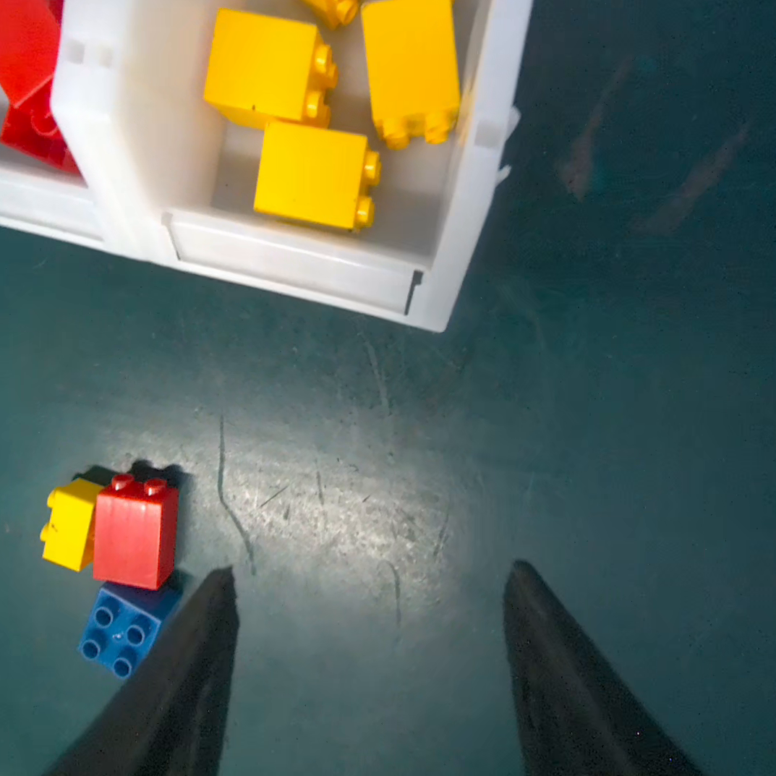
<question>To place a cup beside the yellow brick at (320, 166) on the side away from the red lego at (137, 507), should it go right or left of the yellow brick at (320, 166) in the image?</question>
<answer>right</answer>
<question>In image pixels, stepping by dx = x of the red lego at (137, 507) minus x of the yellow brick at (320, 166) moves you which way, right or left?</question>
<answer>left</answer>
